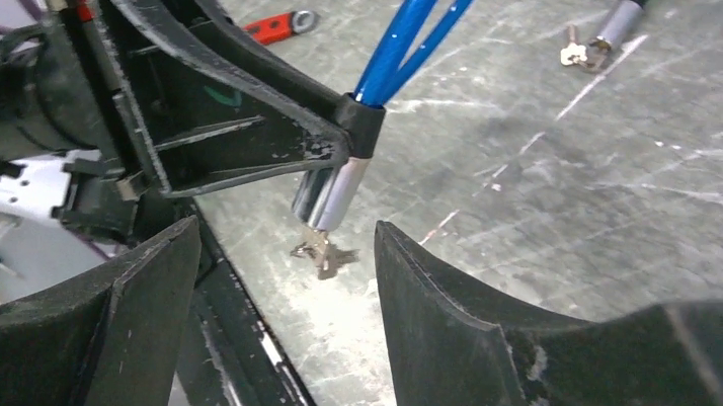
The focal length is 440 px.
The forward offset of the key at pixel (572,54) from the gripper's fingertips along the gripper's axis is 0.250 m.
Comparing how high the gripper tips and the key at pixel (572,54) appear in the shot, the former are lower.
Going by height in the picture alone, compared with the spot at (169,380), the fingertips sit higher.
